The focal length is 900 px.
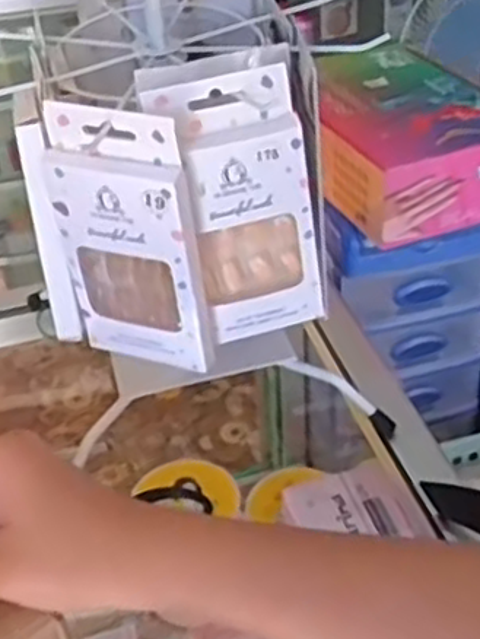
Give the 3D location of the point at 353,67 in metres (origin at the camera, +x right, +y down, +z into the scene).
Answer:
(0.096, -0.214, 0.747)

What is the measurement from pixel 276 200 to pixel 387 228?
0.229 metres

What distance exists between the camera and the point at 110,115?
0.388m

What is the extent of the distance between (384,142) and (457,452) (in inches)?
11.01

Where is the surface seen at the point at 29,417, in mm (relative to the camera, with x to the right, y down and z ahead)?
(-488, 224, 2111)

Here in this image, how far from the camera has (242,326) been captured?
0.468m

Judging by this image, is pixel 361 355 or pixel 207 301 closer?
pixel 207 301

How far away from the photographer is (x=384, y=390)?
560mm

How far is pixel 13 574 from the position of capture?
376 millimetres

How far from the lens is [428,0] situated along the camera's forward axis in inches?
58.92

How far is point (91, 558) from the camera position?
14.94 inches

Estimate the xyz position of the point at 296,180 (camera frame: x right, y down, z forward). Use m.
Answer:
(0.027, -0.066, 0.419)

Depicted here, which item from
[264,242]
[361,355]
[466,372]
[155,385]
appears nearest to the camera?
[264,242]

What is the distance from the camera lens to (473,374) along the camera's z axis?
78.4cm

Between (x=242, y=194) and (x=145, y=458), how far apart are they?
1607mm

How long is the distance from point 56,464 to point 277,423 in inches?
16.58

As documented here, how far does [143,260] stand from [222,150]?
68 millimetres

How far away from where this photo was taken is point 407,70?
73.8 centimetres

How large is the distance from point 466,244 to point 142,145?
1.237ft

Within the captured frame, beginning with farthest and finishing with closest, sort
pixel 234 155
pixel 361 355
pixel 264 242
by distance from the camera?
pixel 361 355
pixel 264 242
pixel 234 155

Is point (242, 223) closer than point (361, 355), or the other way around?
point (242, 223)

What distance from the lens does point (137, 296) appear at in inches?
17.71

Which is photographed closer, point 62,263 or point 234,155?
point 234,155
